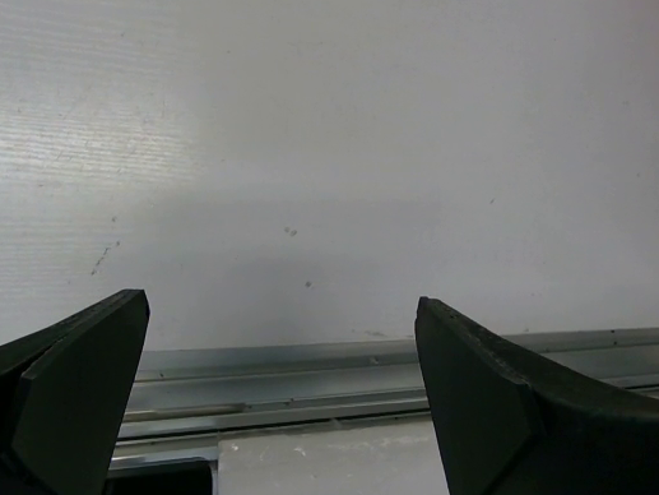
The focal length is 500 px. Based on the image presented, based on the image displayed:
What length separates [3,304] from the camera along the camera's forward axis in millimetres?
297

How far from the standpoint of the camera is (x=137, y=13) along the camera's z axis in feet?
0.996

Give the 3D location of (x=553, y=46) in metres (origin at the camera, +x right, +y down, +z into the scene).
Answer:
(0.177, -0.158, 0.404)

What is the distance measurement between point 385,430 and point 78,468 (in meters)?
0.315

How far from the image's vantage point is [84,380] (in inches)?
4.16

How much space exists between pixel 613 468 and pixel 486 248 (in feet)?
1.179

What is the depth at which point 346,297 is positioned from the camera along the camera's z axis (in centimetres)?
37.2

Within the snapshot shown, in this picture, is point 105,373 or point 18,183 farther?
point 18,183

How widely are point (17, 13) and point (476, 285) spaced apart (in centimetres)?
36.7

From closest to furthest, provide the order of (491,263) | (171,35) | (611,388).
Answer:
(611,388)
(171,35)
(491,263)

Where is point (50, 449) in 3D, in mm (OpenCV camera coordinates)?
(-53, 38, 91)

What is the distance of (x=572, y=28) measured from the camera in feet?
1.338

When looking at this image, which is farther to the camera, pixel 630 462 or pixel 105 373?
pixel 105 373

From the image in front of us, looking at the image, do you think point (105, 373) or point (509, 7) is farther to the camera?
point (509, 7)

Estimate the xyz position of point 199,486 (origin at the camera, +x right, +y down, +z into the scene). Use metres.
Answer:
(-0.092, 0.170, 0.348)

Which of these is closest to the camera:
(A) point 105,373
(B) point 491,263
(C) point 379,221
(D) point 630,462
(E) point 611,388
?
(D) point 630,462

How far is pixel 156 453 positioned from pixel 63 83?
0.823ft

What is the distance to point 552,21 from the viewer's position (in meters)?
0.401

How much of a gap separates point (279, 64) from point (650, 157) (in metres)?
0.335

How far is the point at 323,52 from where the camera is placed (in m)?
0.345

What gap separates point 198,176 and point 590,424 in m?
0.298

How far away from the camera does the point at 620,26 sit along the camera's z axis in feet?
1.386

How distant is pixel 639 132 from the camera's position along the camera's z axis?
44.1 cm
